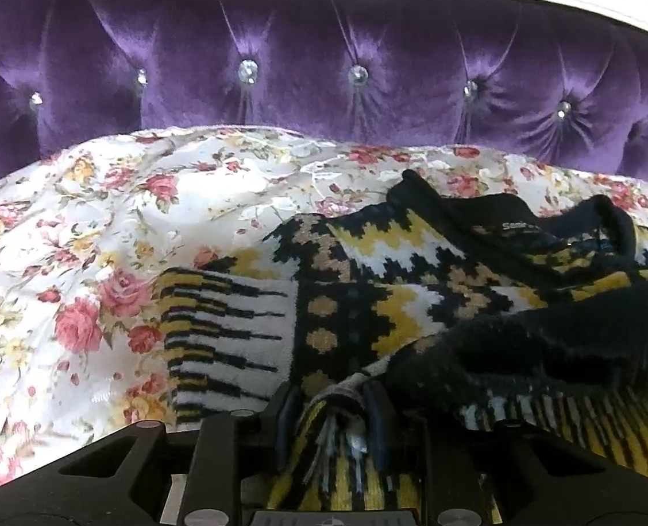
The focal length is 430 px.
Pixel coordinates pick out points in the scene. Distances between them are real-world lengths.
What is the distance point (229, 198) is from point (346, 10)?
7.20 inches

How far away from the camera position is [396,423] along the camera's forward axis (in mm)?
99

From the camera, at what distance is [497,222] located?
0.235m

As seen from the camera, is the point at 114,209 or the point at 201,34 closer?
the point at 114,209

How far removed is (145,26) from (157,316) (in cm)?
24.0

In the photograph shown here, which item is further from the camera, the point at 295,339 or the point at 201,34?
the point at 201,34

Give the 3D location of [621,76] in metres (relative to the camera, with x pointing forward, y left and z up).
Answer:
(0.296, -0.270, 0.179)

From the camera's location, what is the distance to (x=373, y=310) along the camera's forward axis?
17.3 centimetres

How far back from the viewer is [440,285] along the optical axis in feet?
0.616

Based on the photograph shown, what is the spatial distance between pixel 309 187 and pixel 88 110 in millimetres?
207

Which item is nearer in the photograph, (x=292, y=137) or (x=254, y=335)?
(x=254, y=335)

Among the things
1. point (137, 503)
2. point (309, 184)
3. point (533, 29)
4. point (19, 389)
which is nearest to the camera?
point (137, 503)

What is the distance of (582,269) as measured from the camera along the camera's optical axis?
0.215 metres

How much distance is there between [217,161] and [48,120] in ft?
0.574

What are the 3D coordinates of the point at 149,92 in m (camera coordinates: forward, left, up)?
(0.306, 0.140, 0.140)

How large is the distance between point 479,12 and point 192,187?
0.262m

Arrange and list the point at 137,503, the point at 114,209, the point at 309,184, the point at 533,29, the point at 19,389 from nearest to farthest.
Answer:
1. the point at 137,503
2. the point at 19,389
3. the point at 114,209
4. the point at 309,184
5. the point at 533,29

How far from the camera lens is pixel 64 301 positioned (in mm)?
159

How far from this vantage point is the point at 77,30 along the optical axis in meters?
0.260

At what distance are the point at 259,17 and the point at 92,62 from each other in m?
0.137

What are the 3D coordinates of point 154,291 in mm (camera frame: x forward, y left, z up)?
(192, 81, -12)

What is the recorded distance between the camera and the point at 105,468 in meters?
0.074

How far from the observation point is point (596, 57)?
29.1cm
